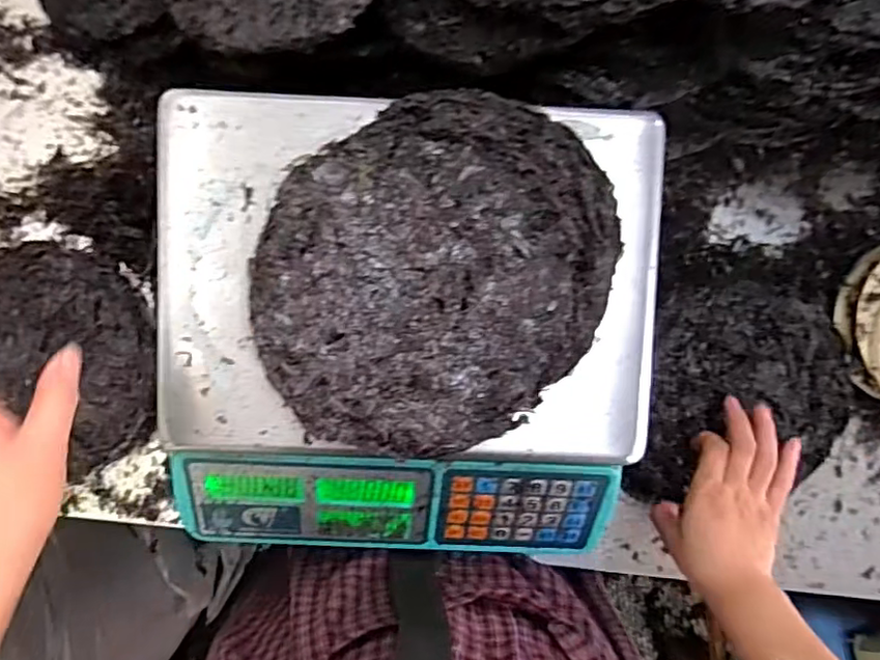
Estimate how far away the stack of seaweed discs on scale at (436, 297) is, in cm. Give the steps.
Endpoints: (248, 266), (618, 263)
True size ≈ 23.1 cm
Apparent size = √((618 - 248)² + (266 - 263)²) = 370 px
Focal length ≈ 630 px
Depth = focal length × true size / apparent size = 630 × 23.1 / 370 = 39.3 cm
